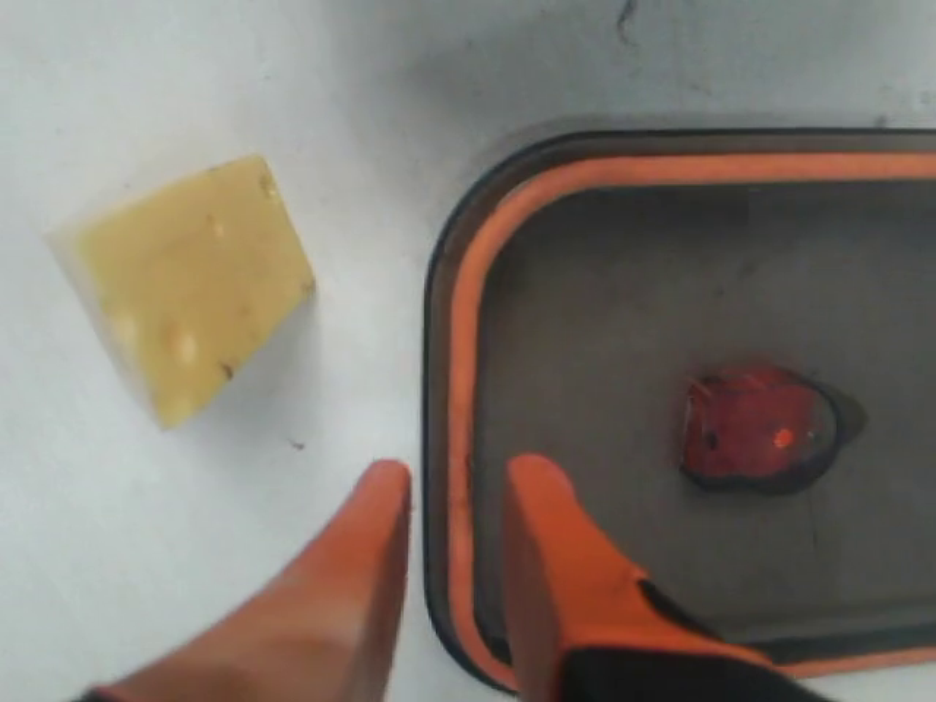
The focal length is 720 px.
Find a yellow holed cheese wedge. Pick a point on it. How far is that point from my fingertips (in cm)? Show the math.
Where the fingertips would meet: at (462, 512), depth: about 12.0 cm
Yellow holed cheese wedge: at (193, 271), depth: about 13.0 cm
Forward = object depth - fingertip depth = 13.0 - 12.0 = 1.0 cm
Right of the fingertips: about -4.8 cm
Down from the fingertips: about -4.1 cm
Distance = sqrt(forward^2 + right^2 + down^2) = sqrt(1.0^2 + (-4.8)^2 + (-4.1)^2) = 6.4 cm
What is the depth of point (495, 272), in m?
0.18
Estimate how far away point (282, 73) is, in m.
0.16
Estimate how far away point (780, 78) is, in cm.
18.2
